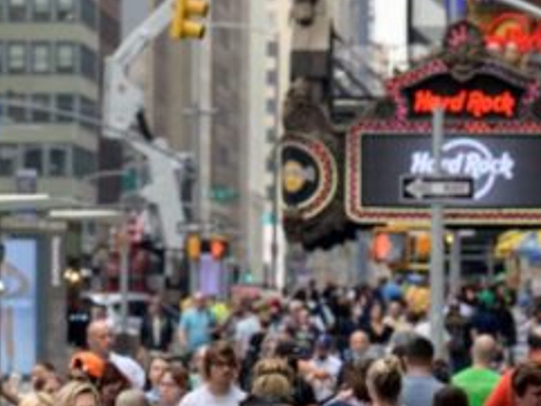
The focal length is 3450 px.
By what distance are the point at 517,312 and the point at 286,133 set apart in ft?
78.1

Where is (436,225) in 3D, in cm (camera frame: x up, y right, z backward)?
(-21, 158, -3297)

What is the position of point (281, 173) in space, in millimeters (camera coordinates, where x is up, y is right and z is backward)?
(418, 160, -49538)

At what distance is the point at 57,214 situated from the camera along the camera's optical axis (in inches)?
1980

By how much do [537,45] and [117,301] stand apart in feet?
36.0

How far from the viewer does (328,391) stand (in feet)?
97.5

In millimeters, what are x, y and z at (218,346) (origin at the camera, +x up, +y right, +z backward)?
(-876, -314, -21040)

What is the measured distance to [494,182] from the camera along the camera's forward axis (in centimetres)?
4171

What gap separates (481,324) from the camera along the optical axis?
44.5 metres

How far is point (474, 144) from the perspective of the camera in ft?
135

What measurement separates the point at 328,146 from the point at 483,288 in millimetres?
24464

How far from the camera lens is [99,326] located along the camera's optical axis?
2732cm

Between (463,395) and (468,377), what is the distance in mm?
4591

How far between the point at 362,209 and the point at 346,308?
3785cm

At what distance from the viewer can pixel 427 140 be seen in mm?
39014

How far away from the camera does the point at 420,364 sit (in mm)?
22193

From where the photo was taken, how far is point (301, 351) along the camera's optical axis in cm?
3659
